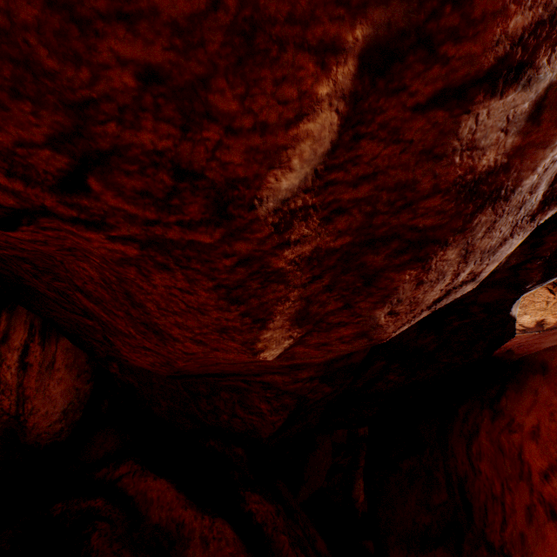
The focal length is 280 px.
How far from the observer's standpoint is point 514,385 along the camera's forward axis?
5934 millimetres

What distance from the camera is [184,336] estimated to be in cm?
299

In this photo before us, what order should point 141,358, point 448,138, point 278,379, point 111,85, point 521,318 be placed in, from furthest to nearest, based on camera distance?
point 521,318 > point 278,379 > point 141,358 > point 448,138 > point 111,85

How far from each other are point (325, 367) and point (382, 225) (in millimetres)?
3267

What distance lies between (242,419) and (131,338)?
10.8 feet

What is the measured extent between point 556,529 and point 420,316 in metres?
3.48

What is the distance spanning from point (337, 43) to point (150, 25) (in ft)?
2.90

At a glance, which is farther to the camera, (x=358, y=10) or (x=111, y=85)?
(x=111, y=85)

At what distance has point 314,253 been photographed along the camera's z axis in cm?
245

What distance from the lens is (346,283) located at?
9.46ft

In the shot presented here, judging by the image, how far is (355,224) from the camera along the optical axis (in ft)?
7.87

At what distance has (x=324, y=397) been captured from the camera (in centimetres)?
576

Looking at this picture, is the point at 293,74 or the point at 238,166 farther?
the point at 238,166

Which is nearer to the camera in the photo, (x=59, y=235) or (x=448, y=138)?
(x=448, y=138)

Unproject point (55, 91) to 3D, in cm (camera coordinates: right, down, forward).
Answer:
(-113, -95, 141)

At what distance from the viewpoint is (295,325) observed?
3049 millimetres

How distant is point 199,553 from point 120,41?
20.6 ft

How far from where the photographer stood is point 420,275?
9.98 feet

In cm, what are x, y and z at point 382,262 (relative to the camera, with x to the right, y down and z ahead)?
(104, -16, 278)

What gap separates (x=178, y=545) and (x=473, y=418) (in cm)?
639

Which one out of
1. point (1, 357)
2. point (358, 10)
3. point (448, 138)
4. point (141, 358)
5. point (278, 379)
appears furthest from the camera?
point (1, 357)

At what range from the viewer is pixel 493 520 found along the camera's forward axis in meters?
4.95

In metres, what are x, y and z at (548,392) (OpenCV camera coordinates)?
(4.96, 2.10, 5.11)
